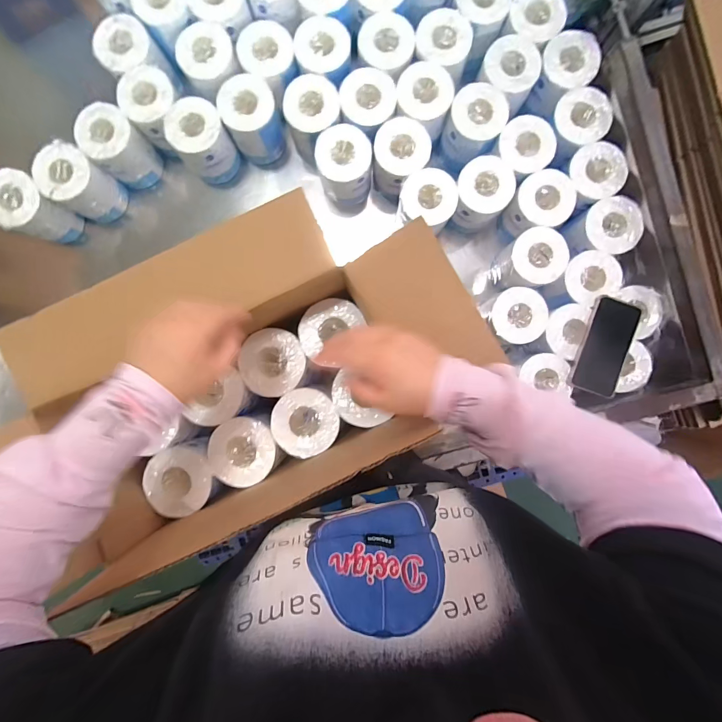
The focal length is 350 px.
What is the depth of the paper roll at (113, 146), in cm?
67.5
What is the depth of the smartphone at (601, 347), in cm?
61.8
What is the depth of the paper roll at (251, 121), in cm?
68.0
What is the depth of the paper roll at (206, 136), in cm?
68.1
